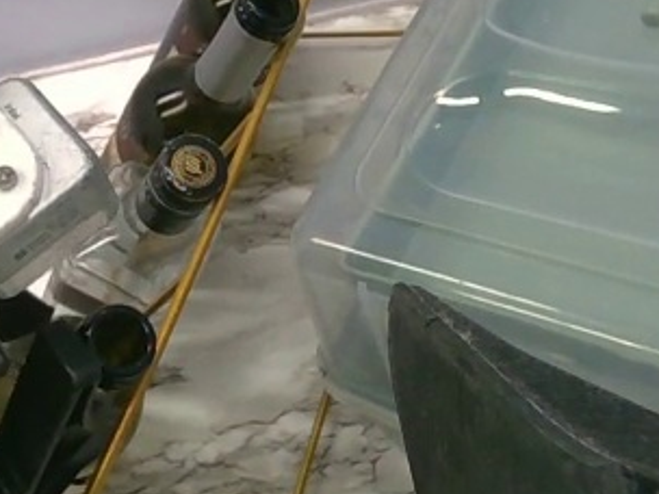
Along the viewing direction, how far away is the spot at (367, 122)? Answer: 13.9 inches
Please report the distance between the lens and the rack rail @ (118, 432). Answer: 11.9 inches
Distance of the rack rail @ (118, 432) relative to the spot at (137, 211)? Answer: 4.3 inches
What distance is the spot at (304, 352) from the camera at? Answer: 21.4 inches
Checking: how far is the spot at (406, 94) from the spot at (367, 122)? Answer: 0.8 inches
Note to self: check how much farther the spot at (137, 211) is from the camera than the spot at (87, 421). Answer: 3.5 inches
Where along the depth axis is the spot at (406, 94), counting from the camera? Answer: 13.7 inches
Would you say the spot at (122, 332) or the spot at (512, 382) is farther from the camera? Answer: the spot at (122, 332)
